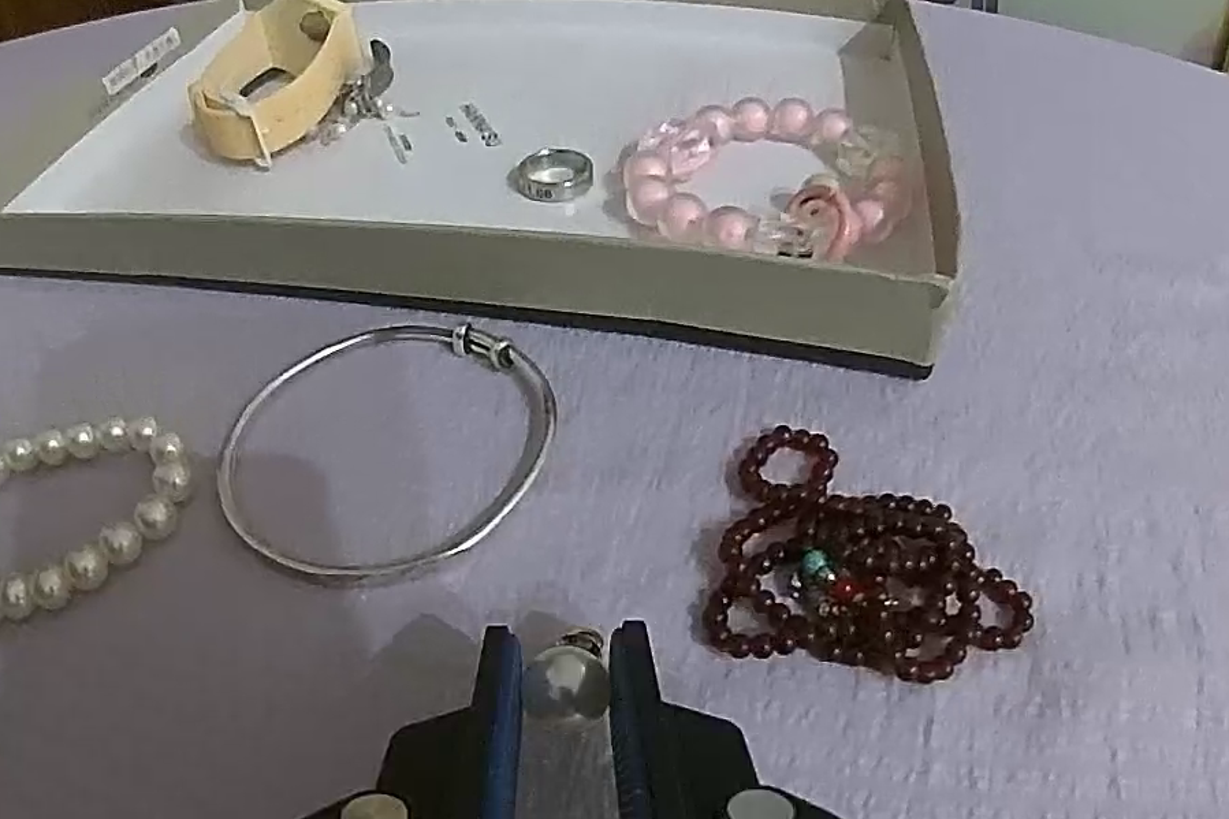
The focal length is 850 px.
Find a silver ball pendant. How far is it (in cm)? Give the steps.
Position in the image: (563, 689)
Edge pixels: (563, 637), (567, 723)
Size in pixels = sqrt((567 - 563)^2 + (723 - 637)^2) = 86 px
Actual size: about 1.3 cm
Distance from the camera = focal length * actual size / size in pixels = 850 * 1.3 / 86 = 12.8 cm
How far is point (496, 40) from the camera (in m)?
0.309
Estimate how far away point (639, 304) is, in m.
0.182
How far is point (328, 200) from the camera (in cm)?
24.0
